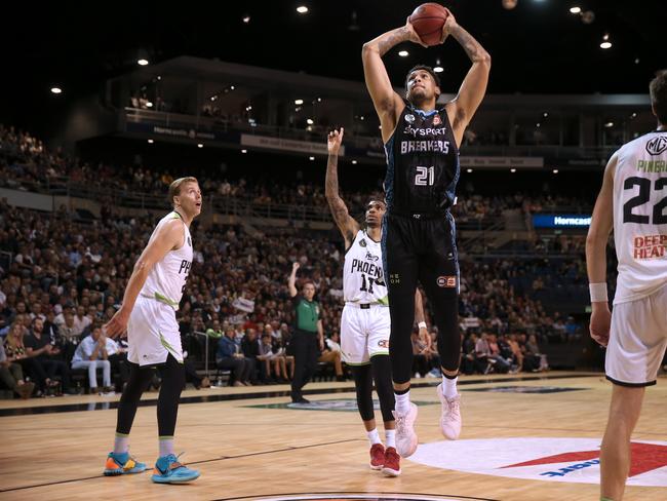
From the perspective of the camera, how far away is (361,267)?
6473 millimetres

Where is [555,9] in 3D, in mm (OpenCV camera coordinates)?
(8132, -8808, 30078)

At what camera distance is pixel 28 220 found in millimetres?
19844

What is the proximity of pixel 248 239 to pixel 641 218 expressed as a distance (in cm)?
2448

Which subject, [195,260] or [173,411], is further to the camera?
[195,260]

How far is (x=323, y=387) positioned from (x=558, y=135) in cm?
2994

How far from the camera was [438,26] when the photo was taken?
491cm

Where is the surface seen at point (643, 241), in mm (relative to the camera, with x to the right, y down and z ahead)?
(1238, -35, 3277)

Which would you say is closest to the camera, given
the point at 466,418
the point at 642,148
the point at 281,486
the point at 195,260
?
the point at 642,148

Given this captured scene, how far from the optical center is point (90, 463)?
6.16 m

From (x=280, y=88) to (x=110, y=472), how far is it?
31296 millimetres

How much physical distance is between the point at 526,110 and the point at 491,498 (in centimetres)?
3687

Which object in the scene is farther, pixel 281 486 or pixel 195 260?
pixel 195 260

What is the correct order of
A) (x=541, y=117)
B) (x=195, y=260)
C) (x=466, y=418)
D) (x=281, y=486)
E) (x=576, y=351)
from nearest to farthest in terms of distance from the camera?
(x=281, y=486)
(x=466, y=418)
(x=195, y=260)
(x=576, y=351)
(x=541, y=117)

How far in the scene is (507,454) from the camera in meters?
6.51

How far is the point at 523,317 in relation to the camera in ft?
92.1

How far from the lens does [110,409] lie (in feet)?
36.5

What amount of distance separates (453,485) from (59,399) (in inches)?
362

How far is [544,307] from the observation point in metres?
30.8

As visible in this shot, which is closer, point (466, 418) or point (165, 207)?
point (466, 418)

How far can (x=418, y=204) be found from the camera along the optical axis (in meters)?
5.02

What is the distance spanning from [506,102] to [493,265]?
389 inches

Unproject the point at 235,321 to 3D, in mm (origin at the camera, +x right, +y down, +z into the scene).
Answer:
(-2260, 1645, 18953)
